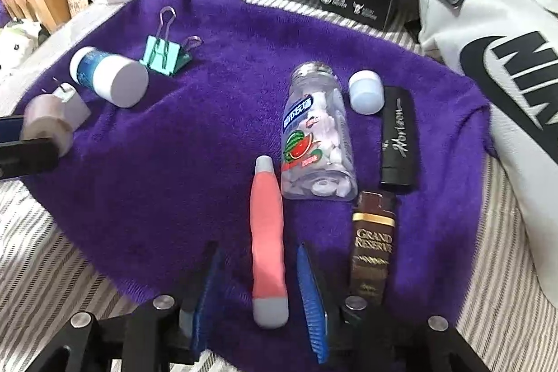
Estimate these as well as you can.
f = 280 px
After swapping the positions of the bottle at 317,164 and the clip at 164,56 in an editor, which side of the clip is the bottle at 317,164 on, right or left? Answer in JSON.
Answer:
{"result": "left"}
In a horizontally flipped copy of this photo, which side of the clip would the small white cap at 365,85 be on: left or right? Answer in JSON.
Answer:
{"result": "left"}
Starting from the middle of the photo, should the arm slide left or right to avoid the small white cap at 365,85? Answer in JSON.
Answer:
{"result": "left"}
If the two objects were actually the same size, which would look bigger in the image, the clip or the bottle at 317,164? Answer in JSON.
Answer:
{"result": "the bottle"}
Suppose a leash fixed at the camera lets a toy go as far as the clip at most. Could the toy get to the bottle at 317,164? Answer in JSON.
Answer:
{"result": "yes"}
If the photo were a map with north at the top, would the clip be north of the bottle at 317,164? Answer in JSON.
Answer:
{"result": "yes"}
